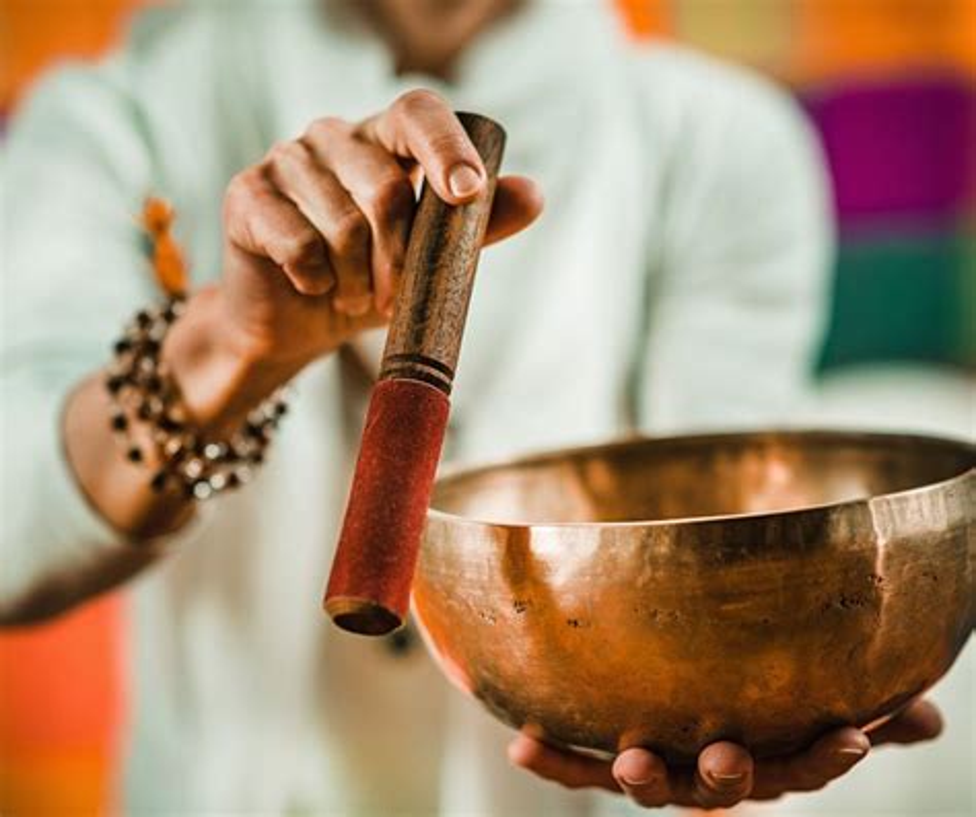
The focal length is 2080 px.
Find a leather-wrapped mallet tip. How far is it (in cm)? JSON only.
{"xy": [388, 507], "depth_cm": 64.3}
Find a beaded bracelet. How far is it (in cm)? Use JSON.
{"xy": [171, 418], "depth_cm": 92.7}
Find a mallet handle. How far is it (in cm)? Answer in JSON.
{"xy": [441, 272], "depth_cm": 70.2}
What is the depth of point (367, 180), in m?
0.758
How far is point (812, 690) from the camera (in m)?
0.716
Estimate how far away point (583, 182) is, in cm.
131.7
